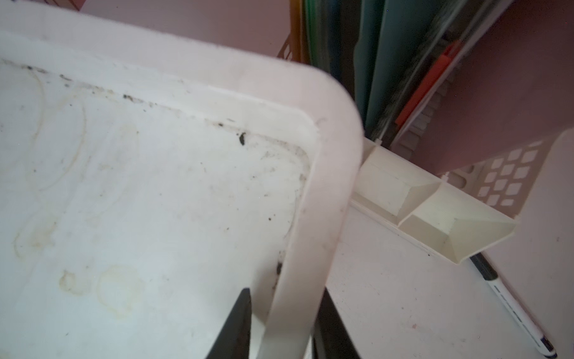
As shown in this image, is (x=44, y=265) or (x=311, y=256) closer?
(x=311, y=256)

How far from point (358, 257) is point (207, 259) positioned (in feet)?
0.891

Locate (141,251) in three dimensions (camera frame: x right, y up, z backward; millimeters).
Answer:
(-77, -36, -110)

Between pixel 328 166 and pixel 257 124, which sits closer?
pixel 328 166

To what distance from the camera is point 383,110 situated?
0.783 feet

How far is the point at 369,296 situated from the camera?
0.318 meters

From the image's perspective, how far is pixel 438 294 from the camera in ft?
1.025

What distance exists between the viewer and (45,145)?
121 mm

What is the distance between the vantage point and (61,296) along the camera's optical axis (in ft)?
0.359

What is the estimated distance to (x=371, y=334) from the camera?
31.2 cm

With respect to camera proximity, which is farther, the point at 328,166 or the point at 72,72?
the point at 72,72

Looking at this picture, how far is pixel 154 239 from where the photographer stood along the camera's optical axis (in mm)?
111

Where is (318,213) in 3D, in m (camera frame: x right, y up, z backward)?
(0.012, -0.012, -0.081)

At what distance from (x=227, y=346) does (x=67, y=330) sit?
109mm

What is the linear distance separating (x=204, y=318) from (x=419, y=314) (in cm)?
33.0

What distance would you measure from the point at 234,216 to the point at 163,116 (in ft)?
0.222

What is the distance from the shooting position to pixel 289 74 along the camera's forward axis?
83 millimetres

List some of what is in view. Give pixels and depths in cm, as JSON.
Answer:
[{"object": "marker pen", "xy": [510, 304], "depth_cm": 29.4}]
